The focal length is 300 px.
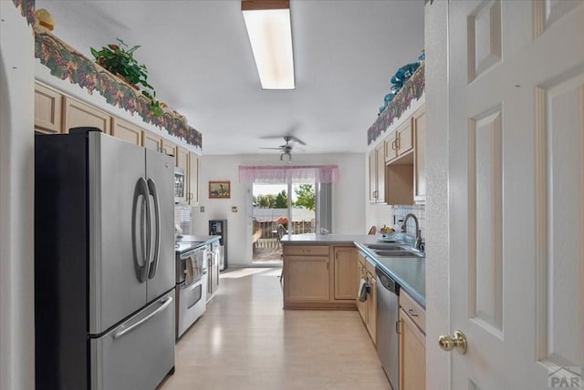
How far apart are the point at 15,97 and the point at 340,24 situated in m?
1.83

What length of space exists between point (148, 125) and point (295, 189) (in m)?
4.06

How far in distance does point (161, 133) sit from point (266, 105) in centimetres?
121

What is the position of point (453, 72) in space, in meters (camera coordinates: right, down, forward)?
(0.53, -0.40, 0.99)

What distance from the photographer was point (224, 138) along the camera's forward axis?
510 centimetres

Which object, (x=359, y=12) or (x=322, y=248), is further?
(x=322, y=248)

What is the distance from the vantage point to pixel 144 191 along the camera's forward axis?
1.86m

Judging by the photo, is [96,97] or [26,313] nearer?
[26,313]

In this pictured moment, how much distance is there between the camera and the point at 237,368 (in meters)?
2.42

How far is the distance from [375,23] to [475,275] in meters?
1.80

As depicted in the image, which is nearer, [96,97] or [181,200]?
[96,97]

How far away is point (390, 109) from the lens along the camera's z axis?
2799 mm

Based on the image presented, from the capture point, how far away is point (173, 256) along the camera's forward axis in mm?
2342

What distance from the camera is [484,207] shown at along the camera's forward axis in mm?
812

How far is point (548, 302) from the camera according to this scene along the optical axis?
1.96ft

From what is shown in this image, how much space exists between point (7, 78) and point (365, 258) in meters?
2.82

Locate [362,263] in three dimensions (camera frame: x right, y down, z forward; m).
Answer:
(0.74, 0.73, 3.20)

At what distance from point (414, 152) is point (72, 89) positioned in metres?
2.26

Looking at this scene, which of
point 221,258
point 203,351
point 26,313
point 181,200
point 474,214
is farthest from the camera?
point 221,258

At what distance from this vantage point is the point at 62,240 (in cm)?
148

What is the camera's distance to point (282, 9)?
5.98 ft

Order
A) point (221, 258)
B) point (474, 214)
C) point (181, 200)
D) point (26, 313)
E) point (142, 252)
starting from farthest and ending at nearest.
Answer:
point (221, 258) → point (181, 200) → point (142, 252) → point (26, 313) → point (474, 214)

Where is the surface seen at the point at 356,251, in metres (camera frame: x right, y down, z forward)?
(0.77, 0.67, 3.65)
